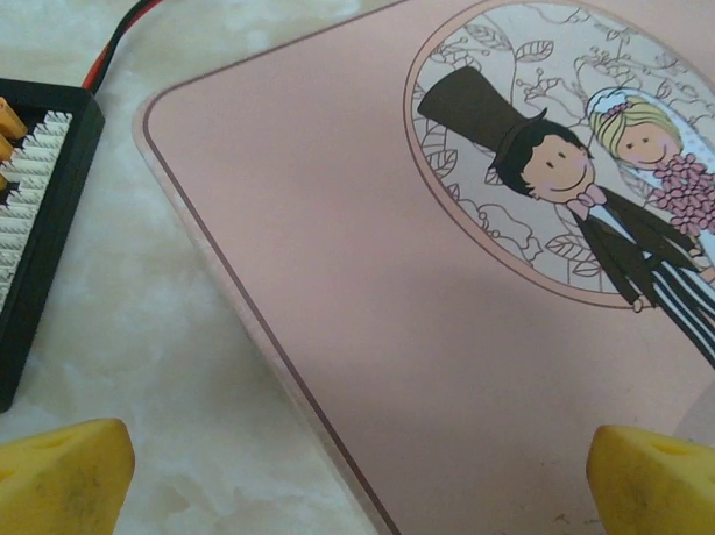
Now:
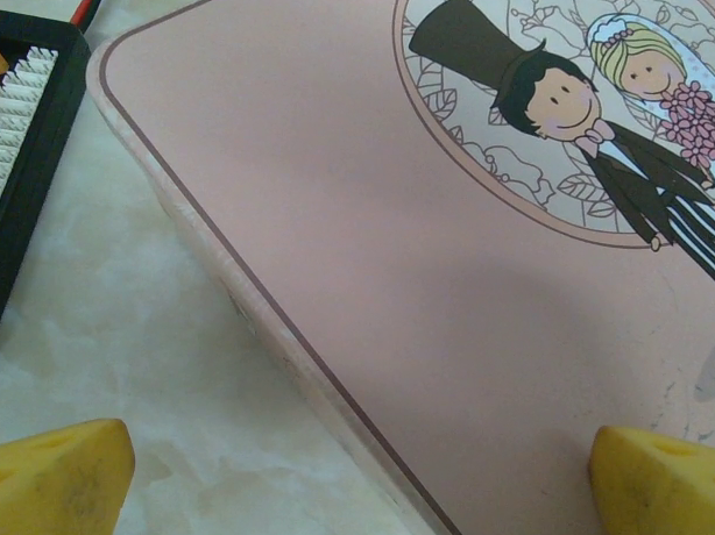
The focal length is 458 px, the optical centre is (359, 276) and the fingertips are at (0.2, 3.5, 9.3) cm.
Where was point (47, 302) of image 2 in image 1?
[66, 347]
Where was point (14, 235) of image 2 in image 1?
[36, 282]
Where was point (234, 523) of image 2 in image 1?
out of view
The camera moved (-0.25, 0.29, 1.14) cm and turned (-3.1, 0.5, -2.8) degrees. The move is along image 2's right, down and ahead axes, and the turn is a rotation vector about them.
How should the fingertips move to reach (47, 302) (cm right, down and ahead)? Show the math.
Match in image 1: (66, 347)
Lens distortion: small
With the camera's turn undone = (66, 347) rotated by (3.1, -0.5, 2.8) degrees = (60, 308)
Shift in x = 60 - 47 = 13 px
Pixels from centre = 60 - 359 = -299 px
Depth = (focal length * move right - pixels from centre * move ahead) / shift = (458 * (-0.25) - (-299) * 1.14) / 13 = (-114.5 - (-340.86)) / 13 = 226.36 / 13 = 17.4 cm
Right of the camera: about -12.0 cm
Down from the camera: about 1.0 cm
Offset = (right, down, depth) - fingertips = (-12.0, 1.0, 17.4) - (0.2, 3.5, 9.3) = (-12.2, -2.5, 8.1) cm
Between the fingers? no
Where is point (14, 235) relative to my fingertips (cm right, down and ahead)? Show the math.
Match in image 1: (36, 282)
Lens distortion: small
With the camera's turn undone = (36, 282) rotated by (3.1, -0.5, 2.8) degrees = (30, 241)
Shift in x = 30 - 14 = 16 px
Pixels from centre = 30 - 359 = -329 px
Depth = (focal length * move right - pixels from centre * move ahead) / shift = (458 * (-0.25) - (-329) * 1.14) / 16 = (-114.5 - (-375.06)) / 16 = 260.56 / 16 = 16.3 cm
Right of the camera: about -12.5 cm
Down from the camera: about -1.5 cm
Offset = (right, down, depth) - fingertips = (-12.5, -1.5, 16.3) - (0.2, 3.5, 9.3) = (-12.7, -5.0, 7.0) cm
Between the fingers? no
